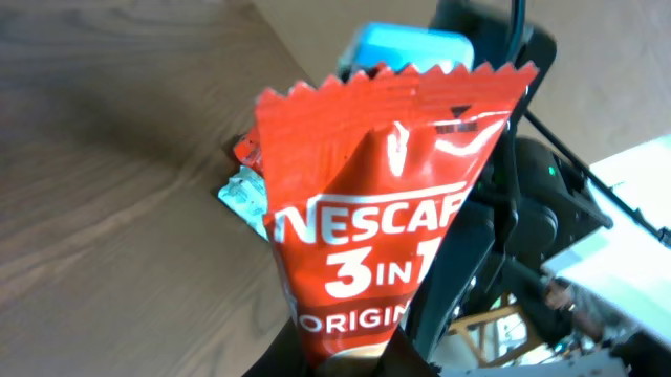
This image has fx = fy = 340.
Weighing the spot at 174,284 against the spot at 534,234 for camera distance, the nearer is the spot at 534,234.
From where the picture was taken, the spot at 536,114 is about 69.4 centimetres away.
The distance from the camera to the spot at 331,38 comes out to 80.4 centimetres.
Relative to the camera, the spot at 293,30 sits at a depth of 82.8 centimetres.
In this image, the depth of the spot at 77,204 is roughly 37.0 centimetres.
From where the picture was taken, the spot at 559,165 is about 23.9 centimetres away.
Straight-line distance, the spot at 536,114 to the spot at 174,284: 71.9 centimetres.
